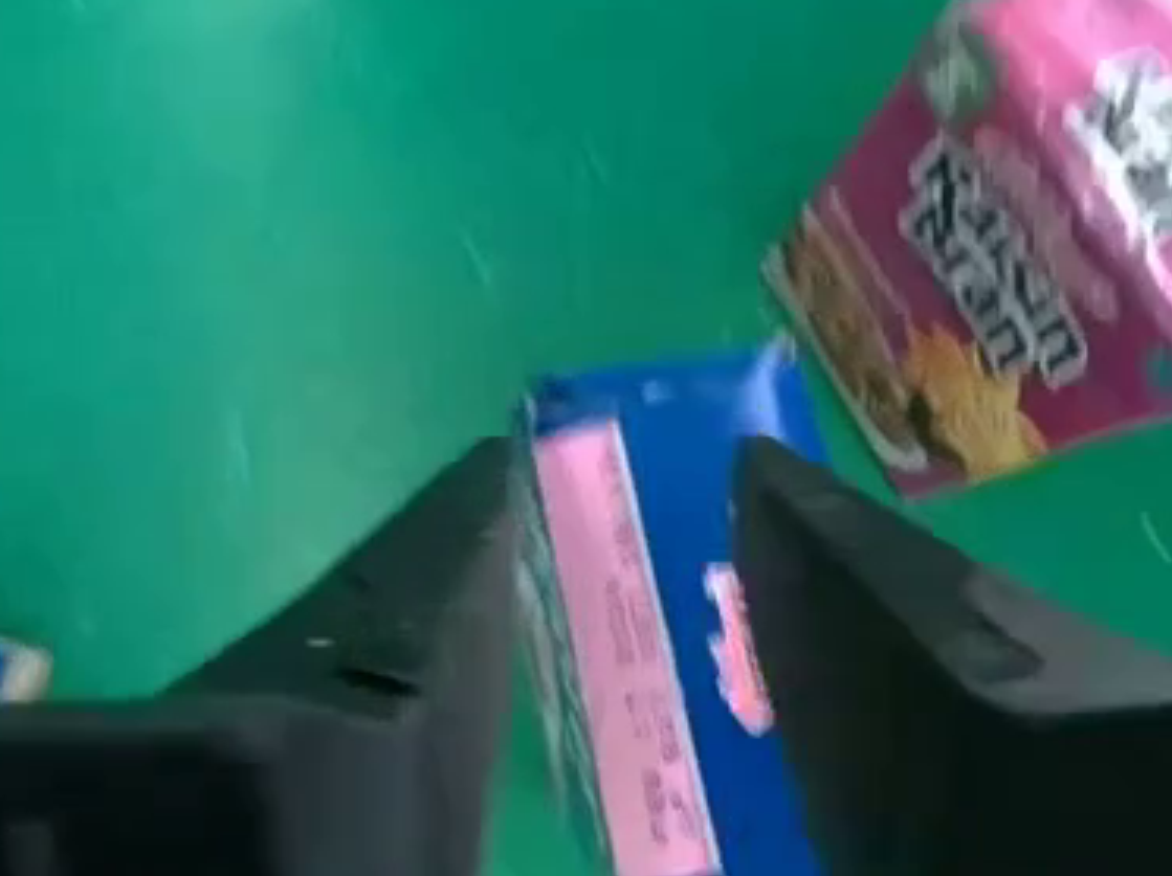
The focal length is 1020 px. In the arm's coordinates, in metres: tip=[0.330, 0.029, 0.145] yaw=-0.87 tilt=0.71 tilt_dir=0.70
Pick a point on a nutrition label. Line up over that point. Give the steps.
Nutrition label: pixel (658, 821)
Spot straight below the gripper: (632, 520)
Offset right in the picture ≈ 0.002 m
Offset up in the picture ≈ -0.035 m
Picture right, in the arm's axes = (cos(yaw), sin(yaw)) = (cos(-0.87), sin(-0.87)) = (0.645, -0.764)
Picture up, in the arm's axes = (-sin(yaw), cos(yaw)) = (0.764, 0.645)
Move = offset right × picture right + offset up × picture up = 0.002 × (0.645, -0.764) + (-0.035) × (0.764, 0.645) = (-0.025, -0.024) m
Target = tip + move = (0.330, 0.029) + (-0.025, -0.024) = (0.305, 0.005) m
Length of the move = √((-0.025)² + (-0.024)²) = 0.035 m
Lined up before moving (within 0.02 m)? 0.035 ≥ 0.02, so no
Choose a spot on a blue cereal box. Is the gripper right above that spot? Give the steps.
Blue cereal box: pixel (636, 632)
Spot straight below the gripper: (632, 520)
Offset right in the picture ≈ 0.000 m
Offset up in the picture ≈ -0.013 m
Picture right, in the arm's axes = (cos(yaw), sin(yaw)) = (cos(-0.87), sin(-0.87)) = (0.645, -0.764)
Picture up, in the arm's axes = (-sin(yaw), cos(yaw)) = (0.764, 0.645)
Move = offset right × picture right + offset up × picture up = 0.000 × (0.645, -0.764) + (-0.013) × (0.764, 0.645) = (-0.010, -0.008) m
Target = tip + move = (0.330, 0.029) + (-0.010, -0.008) = (0.320, 0.021) m
Length of the move = √((-0.010)² + (-0.008)²) = 0.013 m
Lined up (within 0.02 m)? 0.013 < 0.02, so yes
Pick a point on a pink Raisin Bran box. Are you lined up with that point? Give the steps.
Pink Raisin Bran box: pixel (1091, 233)
Spot straight below the gripper: (632, 520)
Offset right in the picture ≈ 0.071 m
Offset up in the picture ≈ 0.044 m
Picture right, in the arm's axes = (cos(yaw), sin(yaw)) = (cos(-0.87), sin(-0.87)) = (0.645, -0.764)
Picture up, in the arm's axes = (-sin(yaw), cos(yaw)) = (0.764, 0.645)
Move = offset right × picture right + offset up × picture up = 0.071 × (0.645, -0.764) + 0.044 × (0.764, 0.645) = (0.079, -0.026) m
Target = tip + move = (0.330, 0.029) + (0.079, -0.026) = (0.409, 0.003) m
Length of the move = √(0.079² + (-0.026)²) = 0.083 m
Lined up (within 0.02 m)? 0.083 ≥ 0.02, so no
